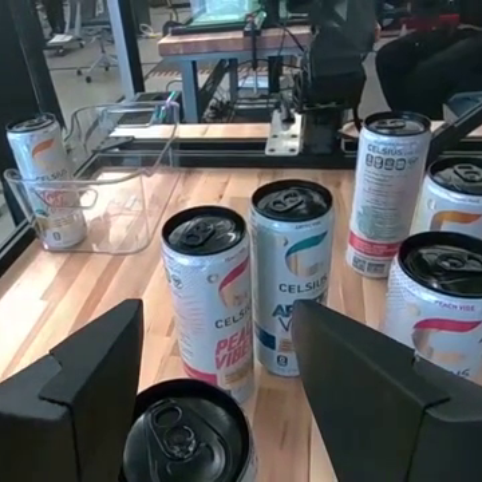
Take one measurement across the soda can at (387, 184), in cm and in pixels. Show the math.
Actual size ≈ 16.0 cm
Opposite edges: (372, 277), (399, 113)
Size in pixels = √((399 − 372)² + (277 − 113)²) = 166 px
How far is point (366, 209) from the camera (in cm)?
40.8
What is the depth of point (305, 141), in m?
0.65
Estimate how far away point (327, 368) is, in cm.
8.6
